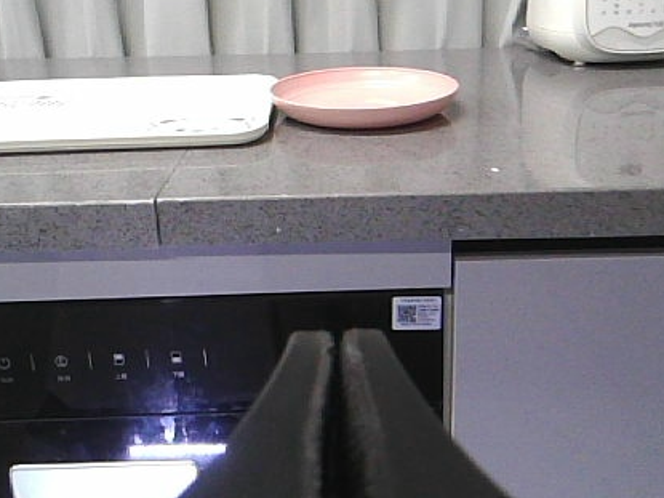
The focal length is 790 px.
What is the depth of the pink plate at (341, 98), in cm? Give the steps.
Physical size ≈ 19.1 cm
Edges: (274, 98), (452, 98)
Size in pixels = 452 - 274 = 178 px
Depth = focal length · physical size / size in pixels = 790 · 19.1 / 178 = 84.8 cm
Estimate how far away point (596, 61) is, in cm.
102.6
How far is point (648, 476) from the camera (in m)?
0.696
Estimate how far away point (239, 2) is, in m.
1.207
